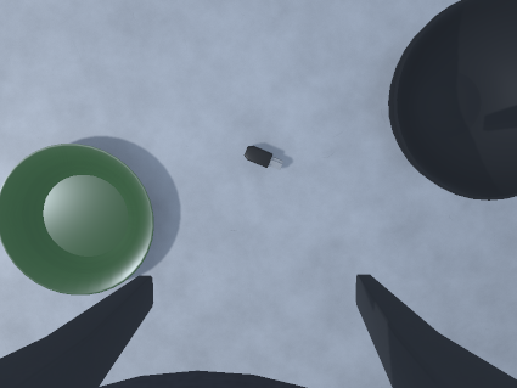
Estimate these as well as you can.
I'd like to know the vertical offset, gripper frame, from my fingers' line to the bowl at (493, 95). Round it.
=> 12 centimeters up
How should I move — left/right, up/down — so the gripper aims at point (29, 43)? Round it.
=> 28 centimeters to the left, then 18 centimeters up
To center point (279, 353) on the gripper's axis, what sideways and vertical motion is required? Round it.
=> 1 centimeter to the right, then 22 centimeters down
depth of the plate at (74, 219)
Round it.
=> roughly 37 centimeters
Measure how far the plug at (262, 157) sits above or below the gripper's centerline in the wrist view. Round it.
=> 4 centimeters up
